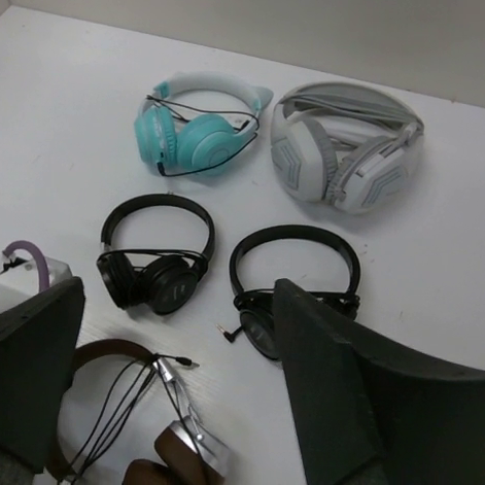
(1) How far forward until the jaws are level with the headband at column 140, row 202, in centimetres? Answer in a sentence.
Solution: The forward offset of the headband at column 140, row 202 from the gripper's fingertips along the tool axis is 31.0cm.
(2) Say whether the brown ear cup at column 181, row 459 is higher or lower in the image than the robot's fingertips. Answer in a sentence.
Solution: The brown ear cup at column 181, row 459 is lower in the image.
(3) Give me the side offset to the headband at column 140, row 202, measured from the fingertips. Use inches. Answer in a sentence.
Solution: Measured sideways from the fingers, the position of the headband at column 140, row 202 is 2.6in to the left.
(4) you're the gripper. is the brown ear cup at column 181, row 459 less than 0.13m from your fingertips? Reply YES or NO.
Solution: NO
